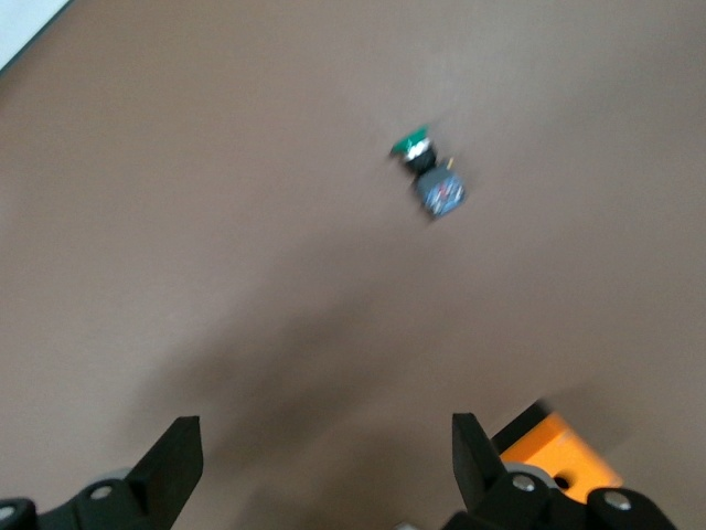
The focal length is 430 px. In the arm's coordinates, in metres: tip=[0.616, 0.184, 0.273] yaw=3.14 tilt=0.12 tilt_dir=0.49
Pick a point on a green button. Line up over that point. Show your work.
Green button: pixel (427, 177)
Spot straight below the gripper: (370, 278)
Gap right in the picture ≈ 0.055 m
Gap up in the picture ≈ 0.100 m
Picture right, in the arm's axes = (cos(yaw), sin(yaw)) = (cos(3.14), sin(3.14)) = (-1.000, 0.002)
Picture up, in the arm's axes = (-sin(yaw), cos(yaw)) = (-0.002, -1.000)
Move = gap right · picture right + gap up · picture up = 0.055 · (-1.000, 0.002) + 0.100 · (-0.002, -1.000) = (-0.055, -0.100) m
New position = tip + move = (0.616, 0.184) + (-0.055, -0.100) = (0.561, 0.084) m
Length of the move = √((-0.055)² + (-0.100)²) = 0.114 m
Lined up already (within 0.02 m)? 0.114 ≥ 0.02, so no
